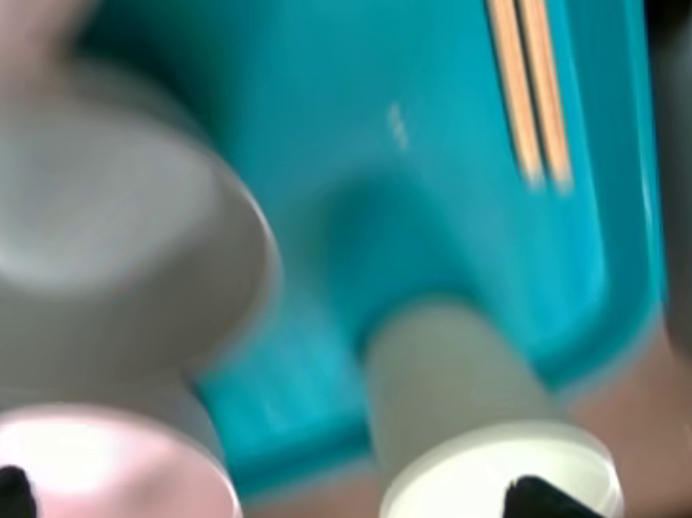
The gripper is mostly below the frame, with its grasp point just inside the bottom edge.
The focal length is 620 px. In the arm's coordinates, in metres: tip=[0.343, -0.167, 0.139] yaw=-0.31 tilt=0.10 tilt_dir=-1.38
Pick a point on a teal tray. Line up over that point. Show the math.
Teal tray: at (314, 37)
Spot straight below the gripper: (251, 167)
Gap right in the image ~ 0.020 m
Gap up in the image ~ 0.043 m
Image right, in the arm's axes = (cos(yaw), sin(yaw)) = (cos(-0.31), sin(-0.31)) = (0.952, -0.305)
Image up, in the arm's axes = (-sin(yaw), cos(yaw)) = (0.305, 0.952)
Move = gap right * image right + gap up * image up = 0.020 * (0.952, -0.305) + 0.043 * (0.305, 0.952) = (0.032, 0.035) m
New position = tip + move = (0.343, -0.167) + (0.032, 0.035) = (0.375, -0.132) m
Distance to move = sqrt(0.032**2 + 0.035**2) = 0.047 m
Lined up before the move (within 0.02 m)? 0.047 >= 0.02, so no
